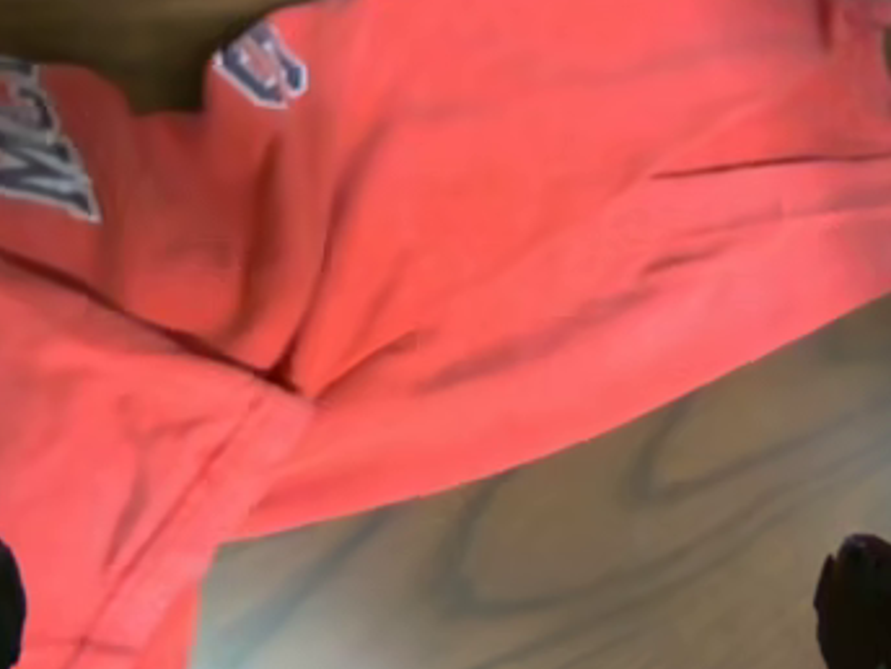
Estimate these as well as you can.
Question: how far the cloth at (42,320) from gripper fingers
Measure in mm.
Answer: Approx. 213 mm

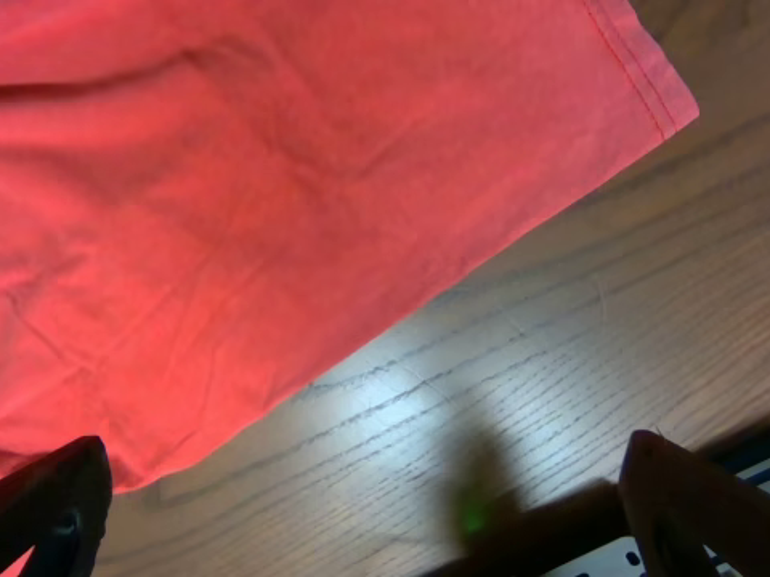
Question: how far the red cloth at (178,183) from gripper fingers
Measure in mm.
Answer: Approx. 239 mm

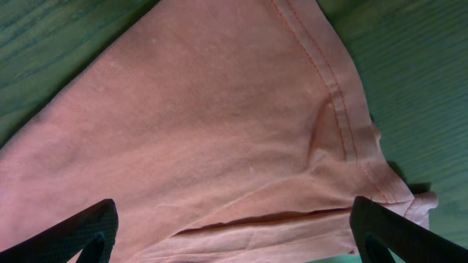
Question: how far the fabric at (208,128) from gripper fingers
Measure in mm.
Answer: Approx. 78 mm

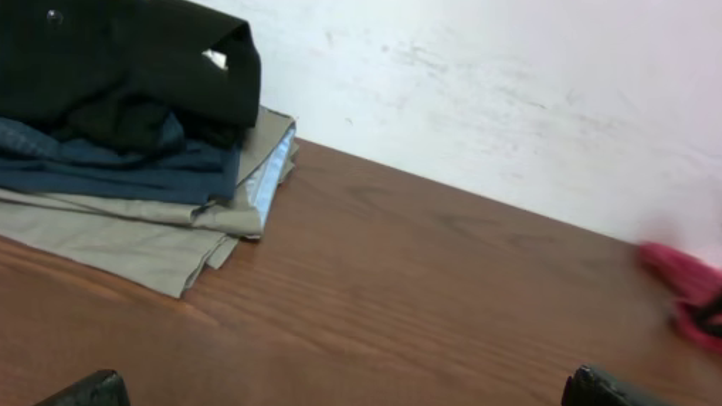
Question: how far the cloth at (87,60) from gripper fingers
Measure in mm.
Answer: Approx. 364 mm

